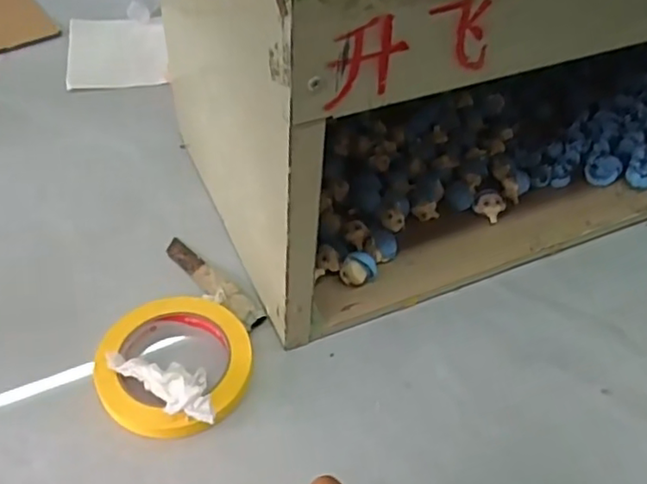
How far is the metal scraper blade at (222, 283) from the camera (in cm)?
52.0
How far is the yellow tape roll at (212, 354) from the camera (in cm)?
46.3
